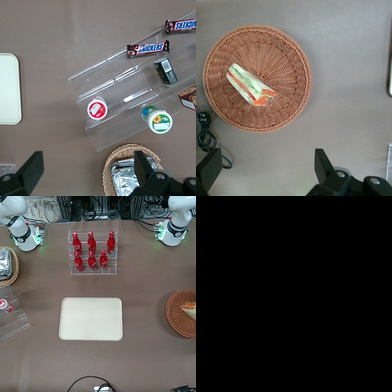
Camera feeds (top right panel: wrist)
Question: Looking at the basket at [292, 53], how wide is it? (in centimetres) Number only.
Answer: 28.8

